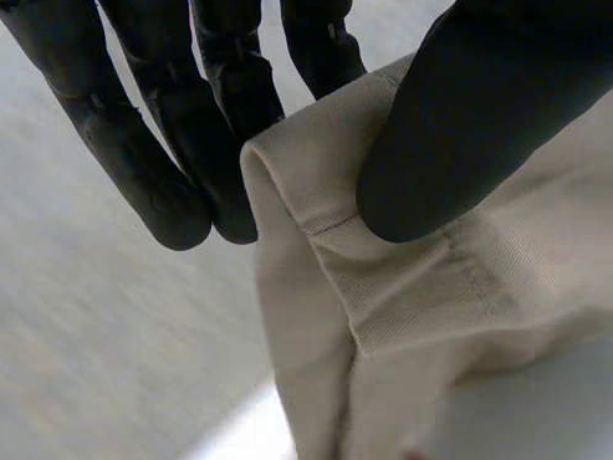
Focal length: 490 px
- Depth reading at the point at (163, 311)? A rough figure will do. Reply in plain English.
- Maybe 562 mm.
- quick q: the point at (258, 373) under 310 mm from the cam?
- no
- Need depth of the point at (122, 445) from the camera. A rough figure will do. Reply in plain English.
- 529 mm.
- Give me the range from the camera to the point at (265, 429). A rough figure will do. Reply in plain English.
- Approximately 489 mm.
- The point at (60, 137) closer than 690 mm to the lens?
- yes
